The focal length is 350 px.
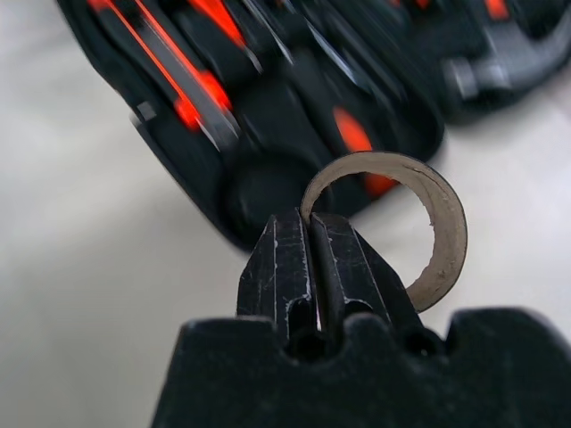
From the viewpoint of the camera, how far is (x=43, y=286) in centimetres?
17.0

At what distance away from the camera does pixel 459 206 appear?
0.10 metres

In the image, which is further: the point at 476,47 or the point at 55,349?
the point at 476,47

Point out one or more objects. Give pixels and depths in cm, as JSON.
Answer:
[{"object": "grey tape roll", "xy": [440, 223], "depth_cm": 10.2}]

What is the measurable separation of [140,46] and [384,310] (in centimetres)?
19.2

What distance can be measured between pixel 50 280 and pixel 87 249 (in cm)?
2.2

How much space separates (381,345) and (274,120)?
5.80 inches

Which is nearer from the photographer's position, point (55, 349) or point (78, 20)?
point (55, 349)

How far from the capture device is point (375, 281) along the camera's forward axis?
70mm

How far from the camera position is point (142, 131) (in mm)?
178

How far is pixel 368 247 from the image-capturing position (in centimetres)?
7.9

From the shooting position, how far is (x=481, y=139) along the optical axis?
0.22m

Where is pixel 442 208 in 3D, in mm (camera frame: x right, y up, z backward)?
(46, 1, -102)

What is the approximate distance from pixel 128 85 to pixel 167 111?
2.4 cm

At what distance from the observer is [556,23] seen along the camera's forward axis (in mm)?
213

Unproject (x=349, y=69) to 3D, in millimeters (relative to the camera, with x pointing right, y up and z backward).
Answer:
(37, 81, -199)

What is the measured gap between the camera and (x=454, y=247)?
0.329 ft

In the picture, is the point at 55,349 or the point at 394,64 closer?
the point at 55,349
